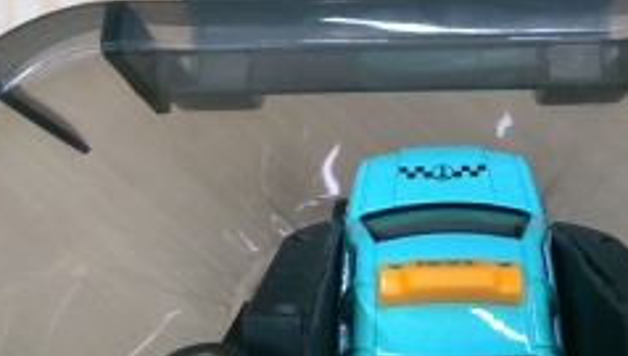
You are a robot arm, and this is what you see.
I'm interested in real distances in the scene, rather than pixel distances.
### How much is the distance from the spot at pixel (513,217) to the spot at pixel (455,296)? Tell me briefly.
That's roughly 0.018 meters.

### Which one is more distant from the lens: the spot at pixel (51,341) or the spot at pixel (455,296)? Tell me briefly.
The spot at pixel (51,341) is further.

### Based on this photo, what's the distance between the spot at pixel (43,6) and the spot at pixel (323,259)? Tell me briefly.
Close to 0.237 meters.

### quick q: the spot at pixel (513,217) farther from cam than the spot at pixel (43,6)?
No.

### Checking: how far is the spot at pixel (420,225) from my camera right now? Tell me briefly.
I'd estimate 0.092 meters.

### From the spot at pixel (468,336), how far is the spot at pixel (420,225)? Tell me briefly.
About 0.020 meters apart.

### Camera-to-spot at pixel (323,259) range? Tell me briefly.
0.087 meters or so.

